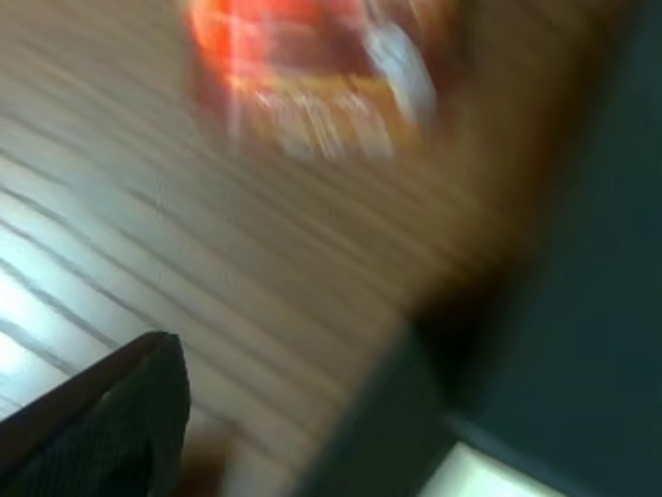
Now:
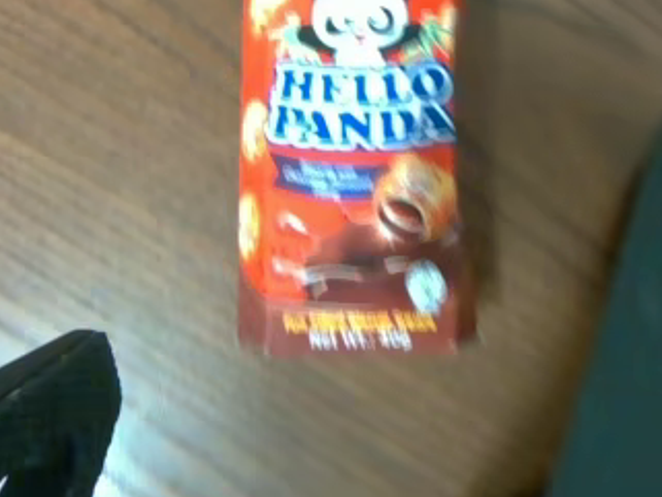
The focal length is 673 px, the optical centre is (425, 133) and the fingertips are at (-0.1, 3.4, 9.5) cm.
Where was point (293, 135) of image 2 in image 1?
out of view
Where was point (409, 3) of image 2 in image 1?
out of view
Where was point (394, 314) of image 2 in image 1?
[352, 79]
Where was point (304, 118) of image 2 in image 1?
out of view
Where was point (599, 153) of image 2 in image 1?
out of view
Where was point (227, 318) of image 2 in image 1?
[184, 73]
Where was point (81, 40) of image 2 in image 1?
out of view
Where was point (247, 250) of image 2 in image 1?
out of view
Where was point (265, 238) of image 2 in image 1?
out of view
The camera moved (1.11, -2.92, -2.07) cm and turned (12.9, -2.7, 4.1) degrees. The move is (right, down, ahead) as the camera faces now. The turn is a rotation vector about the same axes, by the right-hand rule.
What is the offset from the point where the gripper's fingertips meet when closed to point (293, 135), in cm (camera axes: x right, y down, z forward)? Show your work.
In image 1: out of view, so can't triangulate
Depth by eye ≈ 21.0 cm
Right of the camera = (x - centre x) * depth / focal length = (293 - 425) * 21.0 / 673 = -4.1 cm
Down from the camera = (y - centre y) * depth / focal length = (135 - 133) * 21.0 / 673 = 0.1 cm
Offset = (right, down, depth) - fingertips = (-4.1, 0.1, 21.0) - (-0.1, 3.4, 9.5) = (-4.0, -3.3, 11.5) cm
Between the fingers? no
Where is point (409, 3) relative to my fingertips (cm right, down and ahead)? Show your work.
In image 1: out of view, so can't triangulate
Depth by eye ≈ 21.7 cm
Right of the camera = (x - centre x) * depth / focal length = (409 - 425) * 21.7 / 673 = -0.5 cm
Down from the camera = (y - centre y) * depth / focal length = (3 - 133) * 21.7 / 673 = -4.2 cm
Offset = (right, down, depth) - fingertips = (-0.5, -4.2, 21.7) - (-0.1, 3.4, 9.5) = (-0.4, -7.6, 12.2) cm
Between the fingers? no
